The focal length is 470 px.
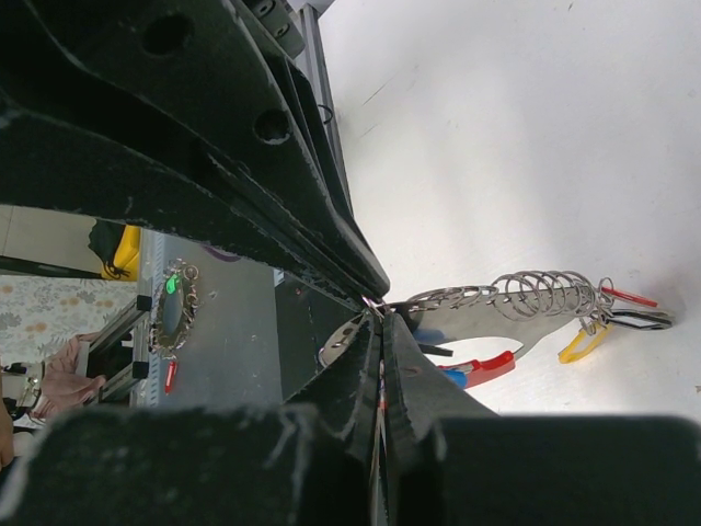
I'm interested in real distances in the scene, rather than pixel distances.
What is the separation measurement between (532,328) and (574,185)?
16.9cm

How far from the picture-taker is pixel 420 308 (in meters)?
0.18

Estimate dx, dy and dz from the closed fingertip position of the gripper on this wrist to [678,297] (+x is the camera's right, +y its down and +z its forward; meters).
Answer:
(0.189, 0.002, 0.122)

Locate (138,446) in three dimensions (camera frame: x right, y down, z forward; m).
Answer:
(-0.014, 0.012, 0.033)

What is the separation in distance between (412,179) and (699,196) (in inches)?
9.72

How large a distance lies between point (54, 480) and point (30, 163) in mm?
65

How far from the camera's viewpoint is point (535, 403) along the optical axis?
1.060ft

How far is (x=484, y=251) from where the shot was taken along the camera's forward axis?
38.2 centimetres

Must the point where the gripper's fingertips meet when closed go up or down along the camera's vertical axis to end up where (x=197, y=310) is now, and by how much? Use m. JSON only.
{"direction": "down", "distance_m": 0.054}

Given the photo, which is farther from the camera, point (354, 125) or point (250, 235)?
point (354, 125)

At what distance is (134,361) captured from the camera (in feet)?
2.79

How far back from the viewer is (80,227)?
274.1 centimetres

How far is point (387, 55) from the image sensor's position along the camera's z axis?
53.8 cm

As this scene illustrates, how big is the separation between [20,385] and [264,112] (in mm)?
1116

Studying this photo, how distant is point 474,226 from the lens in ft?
1.29

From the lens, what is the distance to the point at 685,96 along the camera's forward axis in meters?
0.29

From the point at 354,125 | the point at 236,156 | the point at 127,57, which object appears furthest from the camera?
the point at 354,125

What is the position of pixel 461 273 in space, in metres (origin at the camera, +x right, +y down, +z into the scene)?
(0.095, 0.009, 0.394)

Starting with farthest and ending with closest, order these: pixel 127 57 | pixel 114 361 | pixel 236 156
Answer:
pixel 114 361 > pixel 236 156 > pixel 127 57

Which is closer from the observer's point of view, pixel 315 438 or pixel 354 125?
pixel 315 438

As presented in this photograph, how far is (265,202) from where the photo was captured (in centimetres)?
11.9

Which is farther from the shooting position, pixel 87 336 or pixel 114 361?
pixel 87 336

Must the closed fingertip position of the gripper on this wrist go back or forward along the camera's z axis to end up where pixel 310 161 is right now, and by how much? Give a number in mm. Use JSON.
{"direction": "back", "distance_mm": 33}

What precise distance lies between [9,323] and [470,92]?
2.54m

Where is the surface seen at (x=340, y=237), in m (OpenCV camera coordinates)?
(-0.003, -0.007, 0.134)

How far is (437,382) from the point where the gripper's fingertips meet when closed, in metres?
0.06

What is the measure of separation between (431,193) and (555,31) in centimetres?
16.9
